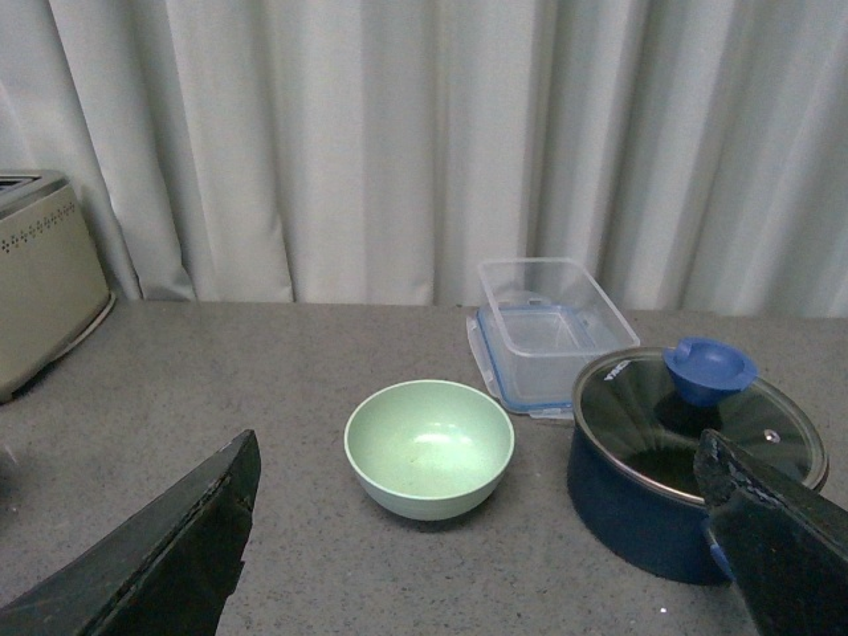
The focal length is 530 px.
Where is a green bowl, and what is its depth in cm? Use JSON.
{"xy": [428, 443], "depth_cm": 48.0}
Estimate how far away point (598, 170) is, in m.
0.632
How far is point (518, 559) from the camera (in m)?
0.387
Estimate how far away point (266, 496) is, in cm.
44.4
